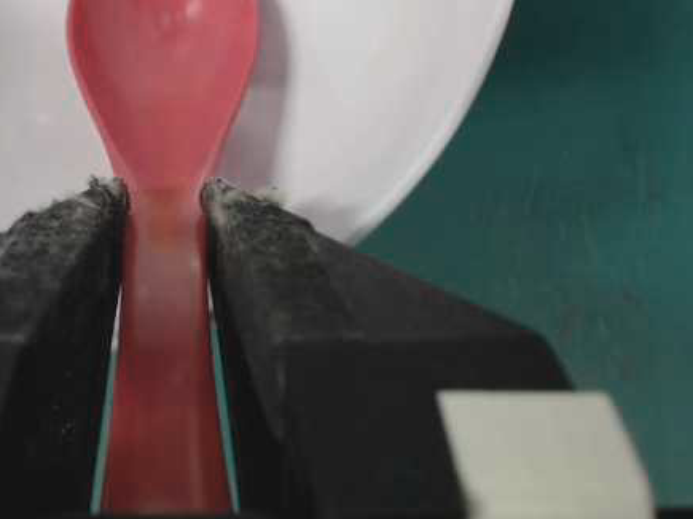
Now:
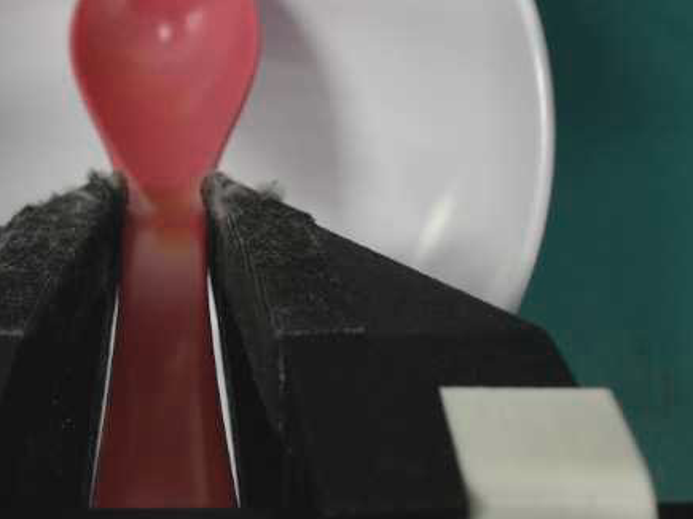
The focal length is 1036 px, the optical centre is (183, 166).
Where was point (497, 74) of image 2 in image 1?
out of view
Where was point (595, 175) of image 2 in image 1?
out of view
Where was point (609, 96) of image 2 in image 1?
out of view
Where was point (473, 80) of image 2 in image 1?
out of view
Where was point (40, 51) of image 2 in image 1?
out of view
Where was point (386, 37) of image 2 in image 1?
out of view
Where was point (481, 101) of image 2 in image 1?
out of view
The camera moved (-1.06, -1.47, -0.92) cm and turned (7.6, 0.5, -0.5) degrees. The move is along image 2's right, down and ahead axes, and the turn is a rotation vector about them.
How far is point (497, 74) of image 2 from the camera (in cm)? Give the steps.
Same point in image 1: out of view, so can't triangulate
Depth by eye ≈ 19.2 cm
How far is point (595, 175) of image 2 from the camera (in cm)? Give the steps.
Same point in image 1: out of view, so can't triangulate
Depth by eye ≈ 24.4 cm
